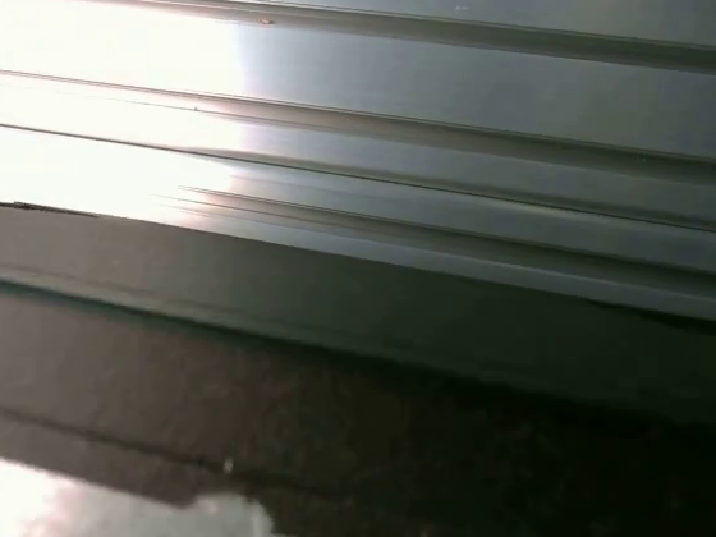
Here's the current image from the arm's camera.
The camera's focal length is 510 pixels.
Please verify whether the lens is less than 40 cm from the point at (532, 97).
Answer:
yes
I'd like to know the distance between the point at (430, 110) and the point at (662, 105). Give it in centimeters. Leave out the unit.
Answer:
8.2
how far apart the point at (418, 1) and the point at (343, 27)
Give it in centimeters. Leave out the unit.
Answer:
3.0
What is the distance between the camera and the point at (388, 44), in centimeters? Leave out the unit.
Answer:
19.2
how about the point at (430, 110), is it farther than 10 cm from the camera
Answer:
yes
